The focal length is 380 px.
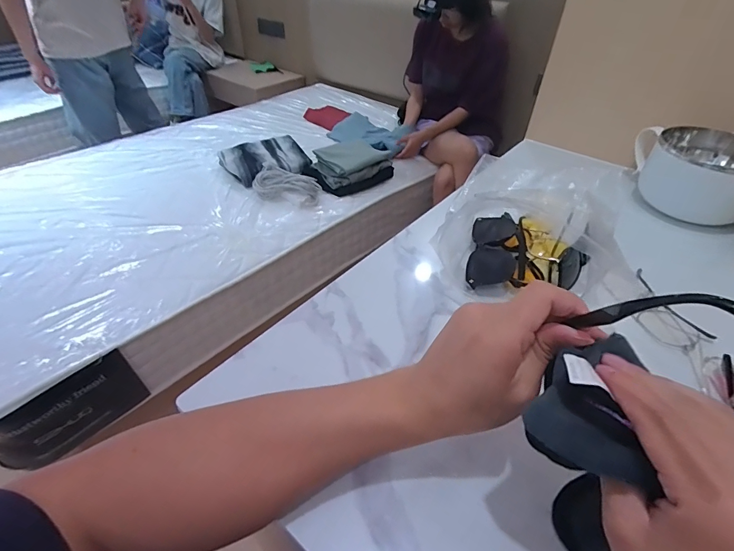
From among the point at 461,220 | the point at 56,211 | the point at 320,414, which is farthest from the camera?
the point at 56,211

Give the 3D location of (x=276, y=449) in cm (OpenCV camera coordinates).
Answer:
(-6.1, 11.8, 25.6)

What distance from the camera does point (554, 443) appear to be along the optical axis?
209 mm

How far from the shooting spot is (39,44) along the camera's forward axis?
5.017 feet

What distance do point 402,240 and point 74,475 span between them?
0.407m

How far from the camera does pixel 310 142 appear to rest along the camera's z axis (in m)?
1.674

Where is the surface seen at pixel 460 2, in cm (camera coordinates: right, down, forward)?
(33.6, -97.7, 136.3)

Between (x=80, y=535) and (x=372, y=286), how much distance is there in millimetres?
322

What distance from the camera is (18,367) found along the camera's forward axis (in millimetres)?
842

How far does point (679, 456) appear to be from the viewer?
0.174 metres

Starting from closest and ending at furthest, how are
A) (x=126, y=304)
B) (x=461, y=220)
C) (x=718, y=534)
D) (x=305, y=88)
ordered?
(x=718, y=534) < (x=461, y=220) < (x=126, y=304) < (x=305, y=88)

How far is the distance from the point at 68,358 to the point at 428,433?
37.26 inches

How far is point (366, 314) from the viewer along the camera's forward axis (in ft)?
1.383

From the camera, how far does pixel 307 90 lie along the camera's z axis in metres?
2.263

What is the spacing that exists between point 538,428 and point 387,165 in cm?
139.6

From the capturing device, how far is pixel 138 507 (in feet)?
0.738

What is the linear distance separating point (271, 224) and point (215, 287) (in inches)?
11.79

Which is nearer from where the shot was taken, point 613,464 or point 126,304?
point 613,464

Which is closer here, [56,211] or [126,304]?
[126,304]

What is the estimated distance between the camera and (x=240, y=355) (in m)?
0.379

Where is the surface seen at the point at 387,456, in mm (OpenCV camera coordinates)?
(17, 144, 304)

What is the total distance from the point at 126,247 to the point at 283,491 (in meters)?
1.158

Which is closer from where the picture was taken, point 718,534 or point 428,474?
point 718,534
